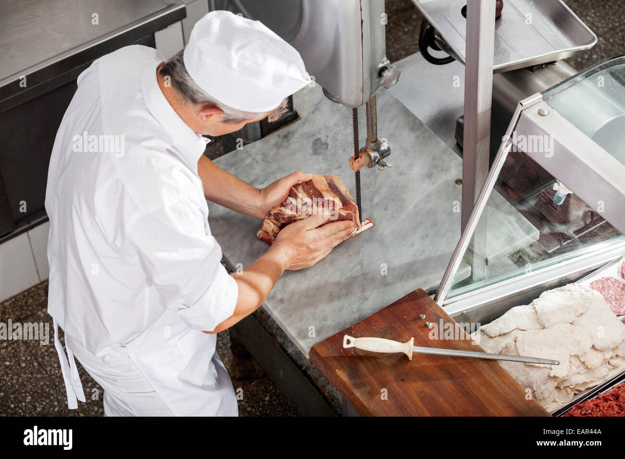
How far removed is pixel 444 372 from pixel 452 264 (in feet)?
0.75

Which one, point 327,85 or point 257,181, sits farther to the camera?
point 257,181

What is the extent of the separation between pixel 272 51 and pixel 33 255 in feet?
5.62

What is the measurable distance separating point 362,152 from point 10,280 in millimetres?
1635

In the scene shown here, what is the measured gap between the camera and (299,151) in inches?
75.4

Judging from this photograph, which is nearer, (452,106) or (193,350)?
(193,350)

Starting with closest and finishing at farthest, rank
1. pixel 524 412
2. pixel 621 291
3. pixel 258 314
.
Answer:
pixel 524 412 → pixel 621 291 → pixel 258 314

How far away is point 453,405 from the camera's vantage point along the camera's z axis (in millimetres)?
1356

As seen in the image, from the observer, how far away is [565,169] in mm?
1258

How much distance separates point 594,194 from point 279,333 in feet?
3.55

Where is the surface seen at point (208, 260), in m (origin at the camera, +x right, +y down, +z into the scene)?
(-0.19, 0.06, 1.29)

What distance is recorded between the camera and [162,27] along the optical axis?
244cm

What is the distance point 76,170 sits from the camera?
1.31m

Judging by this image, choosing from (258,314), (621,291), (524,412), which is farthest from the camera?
(258,314)

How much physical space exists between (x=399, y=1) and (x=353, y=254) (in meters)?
2.42

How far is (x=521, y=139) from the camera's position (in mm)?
1338

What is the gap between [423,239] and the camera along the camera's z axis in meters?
1.72

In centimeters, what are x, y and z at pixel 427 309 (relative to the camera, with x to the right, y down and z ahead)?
(25, 17, 152)

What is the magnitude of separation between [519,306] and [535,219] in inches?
8.5

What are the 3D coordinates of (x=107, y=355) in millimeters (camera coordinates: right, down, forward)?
(-456, 280, 1558)

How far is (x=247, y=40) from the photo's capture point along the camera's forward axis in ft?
4.15

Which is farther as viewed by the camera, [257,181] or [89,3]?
[89,3]

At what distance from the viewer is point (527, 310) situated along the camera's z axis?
5.16 feet
